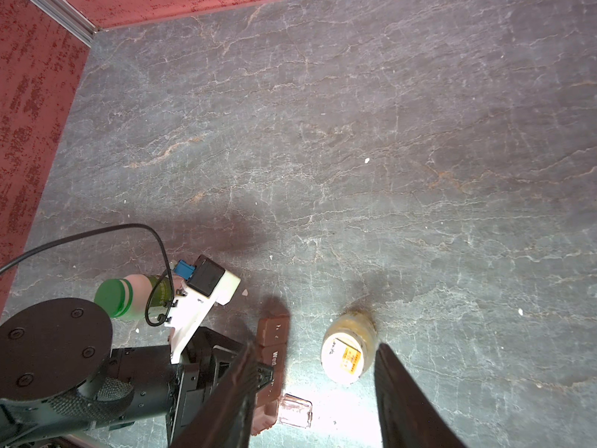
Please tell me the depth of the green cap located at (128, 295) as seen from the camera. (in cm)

Around 29.7 centimeters.

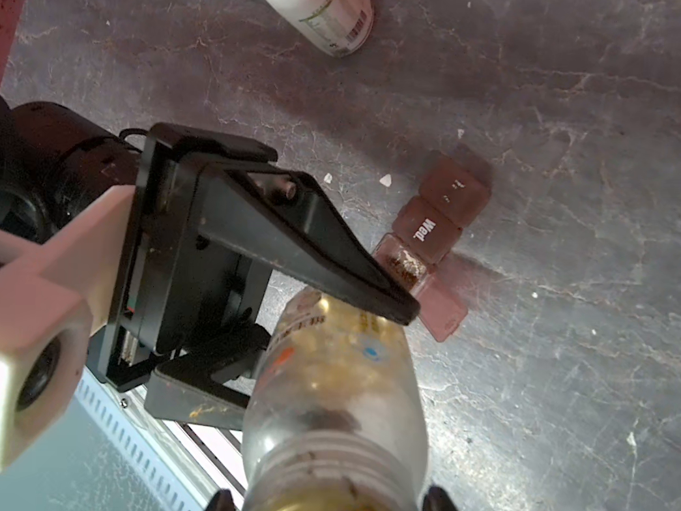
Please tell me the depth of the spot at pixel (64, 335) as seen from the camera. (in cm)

Around 10.2 centimeters.

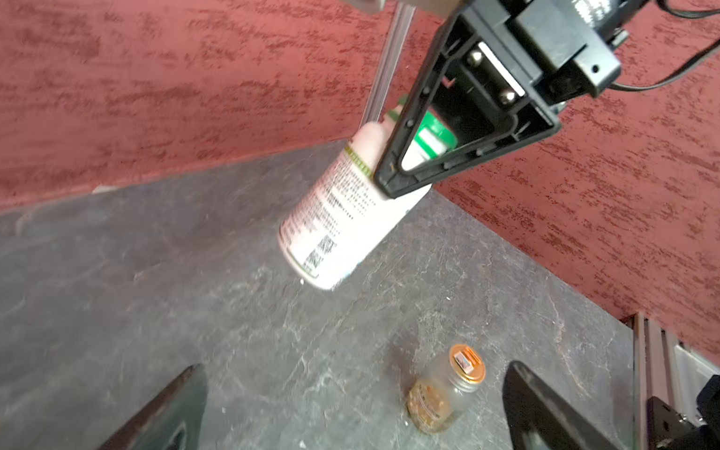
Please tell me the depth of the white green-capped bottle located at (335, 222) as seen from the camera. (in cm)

Around 16.7 centimeters.

